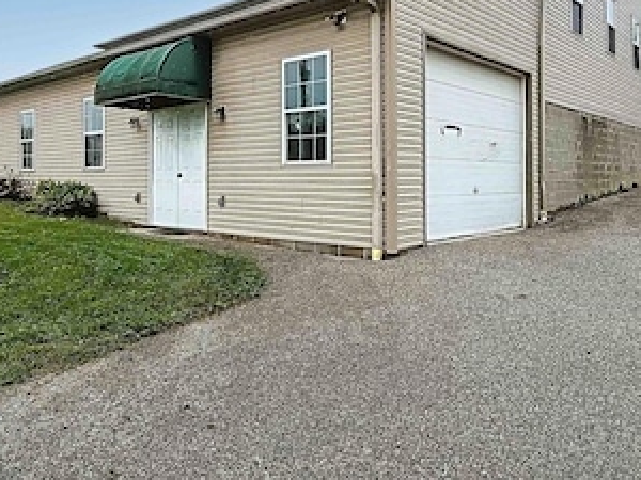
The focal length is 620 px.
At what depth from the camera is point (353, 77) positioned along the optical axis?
860 cm

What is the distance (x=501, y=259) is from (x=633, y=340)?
331 centimetres

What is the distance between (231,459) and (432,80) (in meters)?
7.19

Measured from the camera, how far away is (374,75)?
27.3ft

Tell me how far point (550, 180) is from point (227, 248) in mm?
6659

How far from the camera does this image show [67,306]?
6409 mm

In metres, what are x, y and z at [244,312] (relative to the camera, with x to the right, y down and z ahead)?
(-0.75, 0.68, 6.21)

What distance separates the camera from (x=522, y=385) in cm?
429

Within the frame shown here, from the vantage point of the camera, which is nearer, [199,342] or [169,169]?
[199,342]

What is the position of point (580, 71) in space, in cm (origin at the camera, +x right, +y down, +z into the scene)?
(575, -377, 1356)

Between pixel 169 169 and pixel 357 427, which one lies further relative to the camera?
pixel 169 169

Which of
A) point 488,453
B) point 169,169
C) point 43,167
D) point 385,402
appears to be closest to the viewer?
point 488,453

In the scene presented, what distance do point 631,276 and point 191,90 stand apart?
7.22 metres

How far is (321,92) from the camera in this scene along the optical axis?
903 cm

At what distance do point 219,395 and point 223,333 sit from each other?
1.35 metres

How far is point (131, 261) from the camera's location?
8329 millimetres

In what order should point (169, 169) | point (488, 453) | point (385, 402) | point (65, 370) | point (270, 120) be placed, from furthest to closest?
1. point (169, 169)
2. point (270, 120)
3. point (65, 370)
4. point (385, 402)
5. point (488, 453)

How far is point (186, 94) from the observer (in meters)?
10.4

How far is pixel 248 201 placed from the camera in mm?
10353

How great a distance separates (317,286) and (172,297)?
1598 mm

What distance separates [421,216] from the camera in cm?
919

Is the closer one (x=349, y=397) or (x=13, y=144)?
(x=349, y=397)

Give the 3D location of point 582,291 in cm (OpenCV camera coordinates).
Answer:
(276, 51, 675)
